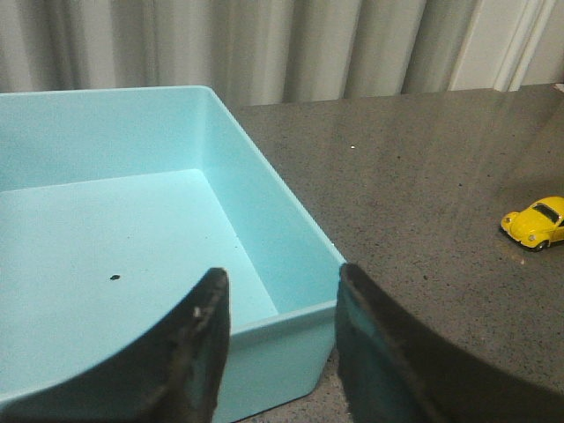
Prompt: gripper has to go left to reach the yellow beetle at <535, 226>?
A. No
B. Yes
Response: A.

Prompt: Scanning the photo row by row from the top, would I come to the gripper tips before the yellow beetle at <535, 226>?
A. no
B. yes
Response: A.

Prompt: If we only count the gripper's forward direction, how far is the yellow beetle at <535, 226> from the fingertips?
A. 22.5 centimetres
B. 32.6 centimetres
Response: B.

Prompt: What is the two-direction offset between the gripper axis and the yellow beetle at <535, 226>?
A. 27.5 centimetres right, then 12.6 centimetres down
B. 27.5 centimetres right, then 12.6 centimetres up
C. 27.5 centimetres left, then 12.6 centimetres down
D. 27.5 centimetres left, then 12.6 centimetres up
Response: A.

